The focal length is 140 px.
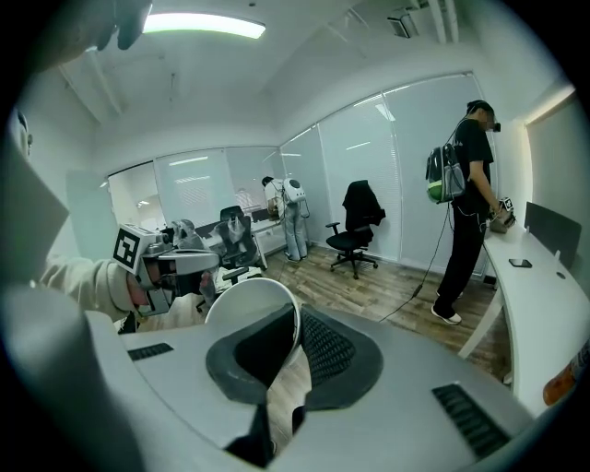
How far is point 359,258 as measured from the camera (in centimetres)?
194.6

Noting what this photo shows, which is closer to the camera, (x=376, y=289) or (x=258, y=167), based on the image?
(x=376, y=289)

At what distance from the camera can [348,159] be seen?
188.8 centimetres

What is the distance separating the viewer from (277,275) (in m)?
2.183

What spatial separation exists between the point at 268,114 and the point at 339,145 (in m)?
1.959

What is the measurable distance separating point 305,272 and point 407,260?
151.9 centimetres

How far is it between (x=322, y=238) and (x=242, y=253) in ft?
5.255

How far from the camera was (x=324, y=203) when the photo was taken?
253.3cm

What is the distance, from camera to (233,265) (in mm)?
1581

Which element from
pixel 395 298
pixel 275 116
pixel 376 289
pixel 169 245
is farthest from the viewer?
pixel 275 116

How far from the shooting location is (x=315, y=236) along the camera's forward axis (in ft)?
9.861

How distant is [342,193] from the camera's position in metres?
2.171

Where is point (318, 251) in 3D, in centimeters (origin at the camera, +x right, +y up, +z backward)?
(43.2, -29.9, -276.9)

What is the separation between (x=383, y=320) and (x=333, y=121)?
2698mm

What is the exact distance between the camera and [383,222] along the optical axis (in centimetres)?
180.3

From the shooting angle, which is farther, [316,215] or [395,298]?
[316,215]

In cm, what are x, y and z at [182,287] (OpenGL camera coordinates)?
(-20.4, -9.1, -20.2)
